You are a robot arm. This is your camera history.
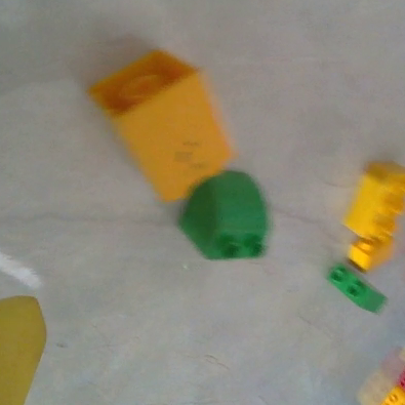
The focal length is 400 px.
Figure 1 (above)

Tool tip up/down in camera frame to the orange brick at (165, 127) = up
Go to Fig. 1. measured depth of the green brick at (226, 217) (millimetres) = 172
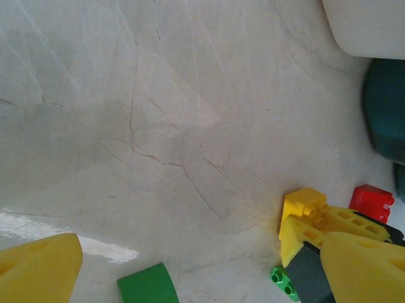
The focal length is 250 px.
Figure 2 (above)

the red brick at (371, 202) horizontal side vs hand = right
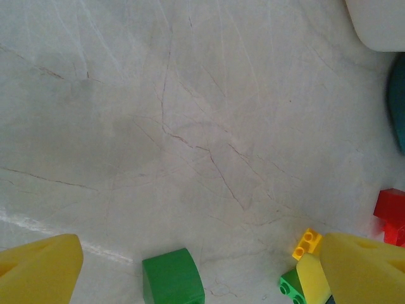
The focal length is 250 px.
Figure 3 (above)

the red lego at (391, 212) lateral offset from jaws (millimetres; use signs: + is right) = 221
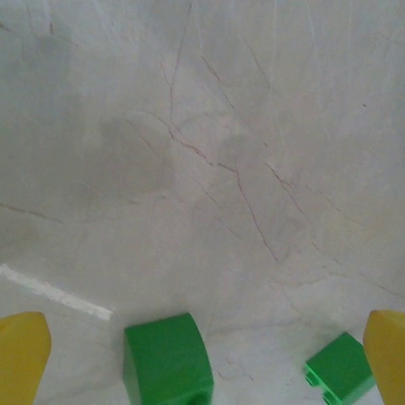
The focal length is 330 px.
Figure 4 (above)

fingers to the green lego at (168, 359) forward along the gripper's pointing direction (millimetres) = 27
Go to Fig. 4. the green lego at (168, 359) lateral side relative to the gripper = left
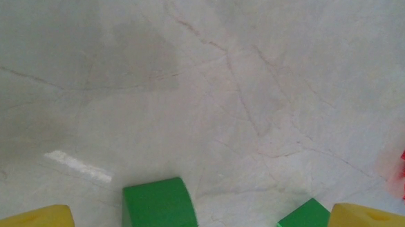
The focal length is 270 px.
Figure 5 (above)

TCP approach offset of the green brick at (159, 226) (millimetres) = 22
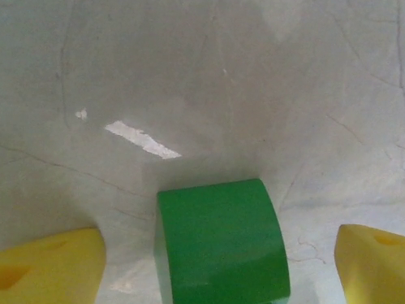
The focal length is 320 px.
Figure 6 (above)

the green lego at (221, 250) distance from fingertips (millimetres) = 12
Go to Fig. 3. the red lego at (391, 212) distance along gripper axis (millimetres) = 155
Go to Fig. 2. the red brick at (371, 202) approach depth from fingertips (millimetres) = 165
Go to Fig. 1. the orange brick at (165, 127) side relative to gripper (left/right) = left
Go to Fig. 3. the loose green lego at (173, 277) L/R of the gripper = left
